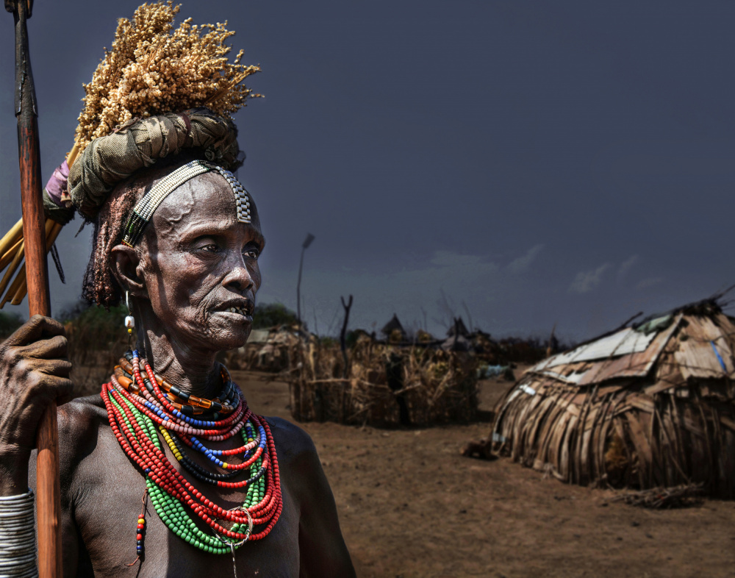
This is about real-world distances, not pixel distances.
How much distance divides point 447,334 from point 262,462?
729 inches

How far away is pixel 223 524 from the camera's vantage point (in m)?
1.78

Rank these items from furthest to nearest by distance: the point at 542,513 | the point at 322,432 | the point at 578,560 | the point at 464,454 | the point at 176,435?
1. the point at 322,432
2. the point at 464,454
3. the point at 542,513
4. the point at 578,560
5. the point at 176,435

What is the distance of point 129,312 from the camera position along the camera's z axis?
6.68ft

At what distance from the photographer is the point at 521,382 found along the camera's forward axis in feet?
35.5

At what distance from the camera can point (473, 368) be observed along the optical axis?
49.3 feet

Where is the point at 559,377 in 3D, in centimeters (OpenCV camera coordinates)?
(316, 146, 975)

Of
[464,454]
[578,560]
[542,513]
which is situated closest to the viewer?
[578,560]

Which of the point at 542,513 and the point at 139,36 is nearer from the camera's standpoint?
the point at 139,36

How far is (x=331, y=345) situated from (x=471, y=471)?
5959 millimetres

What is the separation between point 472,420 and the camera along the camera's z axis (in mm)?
14648

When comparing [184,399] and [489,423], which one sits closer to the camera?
[184,399]

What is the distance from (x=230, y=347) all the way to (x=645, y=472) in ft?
26.6

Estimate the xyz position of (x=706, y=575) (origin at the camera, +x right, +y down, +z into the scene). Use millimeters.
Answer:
(3562, 3007, 6219)

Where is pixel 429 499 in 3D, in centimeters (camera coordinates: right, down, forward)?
(92, 312, 877)

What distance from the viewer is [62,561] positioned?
1.42m

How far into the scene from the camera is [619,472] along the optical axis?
8461mm

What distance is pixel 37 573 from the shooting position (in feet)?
4.64

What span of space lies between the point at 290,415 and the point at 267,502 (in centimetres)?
1311

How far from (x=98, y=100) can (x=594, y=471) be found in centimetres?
854

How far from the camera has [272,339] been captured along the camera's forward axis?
77.5 ft

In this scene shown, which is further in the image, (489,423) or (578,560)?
(489,423)

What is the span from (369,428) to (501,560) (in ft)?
22.9
